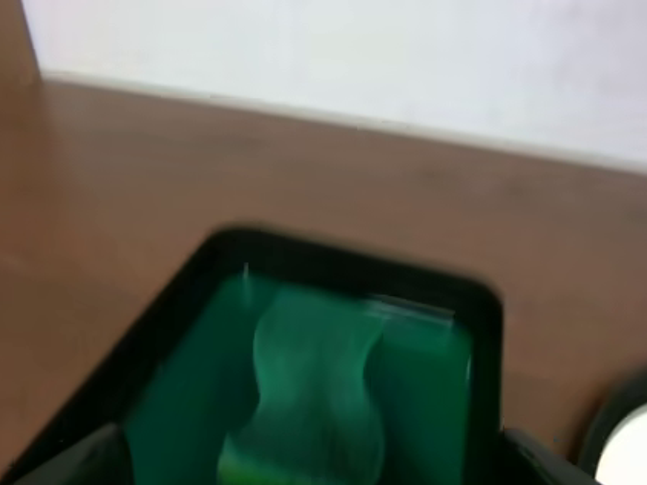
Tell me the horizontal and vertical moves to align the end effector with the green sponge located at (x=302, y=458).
3 mm left / 96 mm down
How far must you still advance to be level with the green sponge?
91 mm
